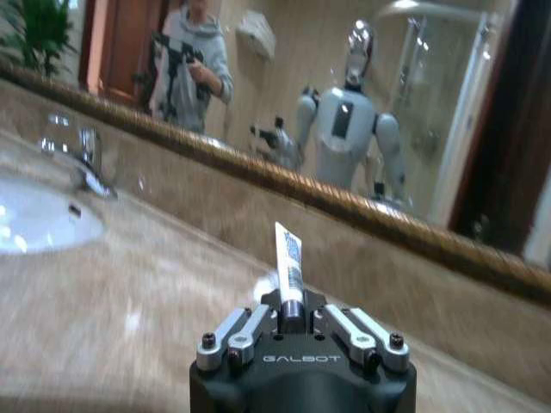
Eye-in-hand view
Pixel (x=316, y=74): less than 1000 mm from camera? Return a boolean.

False

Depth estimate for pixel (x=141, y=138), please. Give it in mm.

764 mm from the camera.

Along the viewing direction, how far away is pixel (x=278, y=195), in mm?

Close to 639 mm.

